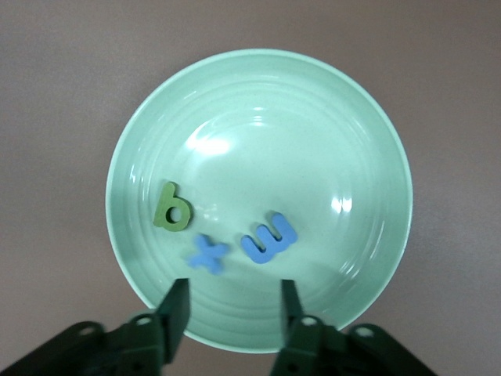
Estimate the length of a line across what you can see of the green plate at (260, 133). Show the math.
Real size ~ 19.6 cm
Edges: (114, 249), (401, 147)
Size in the image = sqrt((401 - 114)**2 + (249 - 147)**2) = 305 px
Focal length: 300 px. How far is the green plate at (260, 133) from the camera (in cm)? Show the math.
Distance = focal length * real size / size in the image = 300 * 19.6 / 305 = 19.3 cm
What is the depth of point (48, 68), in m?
0.206
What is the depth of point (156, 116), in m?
0.193
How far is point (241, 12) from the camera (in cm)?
20.7
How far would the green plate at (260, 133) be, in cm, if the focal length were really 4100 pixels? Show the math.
Distance = focal length * real size / size in the image = 4100 * 19.6 / 305 = 263.5 cm
